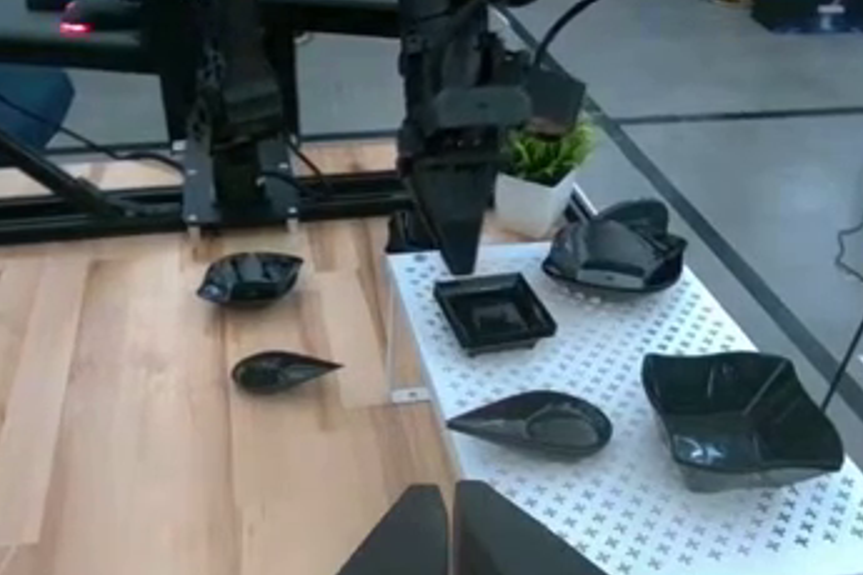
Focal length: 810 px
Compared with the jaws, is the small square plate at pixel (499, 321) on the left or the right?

Hmm, right.

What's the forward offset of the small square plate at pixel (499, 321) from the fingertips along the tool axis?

It's 16 in.

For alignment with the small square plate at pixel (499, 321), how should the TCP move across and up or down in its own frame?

It's 3 in to the right and 4 in down in the gripper's frame.

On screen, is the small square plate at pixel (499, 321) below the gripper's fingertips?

No.

